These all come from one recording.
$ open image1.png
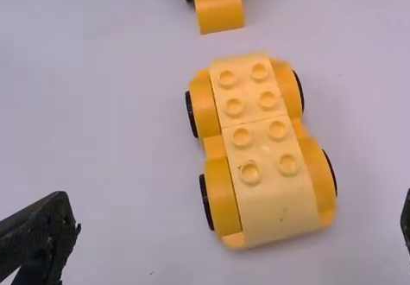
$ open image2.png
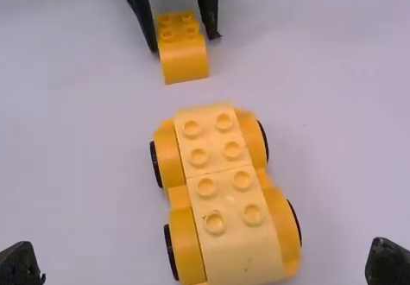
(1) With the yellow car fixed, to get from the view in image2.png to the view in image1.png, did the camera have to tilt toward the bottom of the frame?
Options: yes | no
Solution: yes
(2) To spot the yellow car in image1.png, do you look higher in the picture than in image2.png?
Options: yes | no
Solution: yes
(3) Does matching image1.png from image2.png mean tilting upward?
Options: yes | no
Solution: no
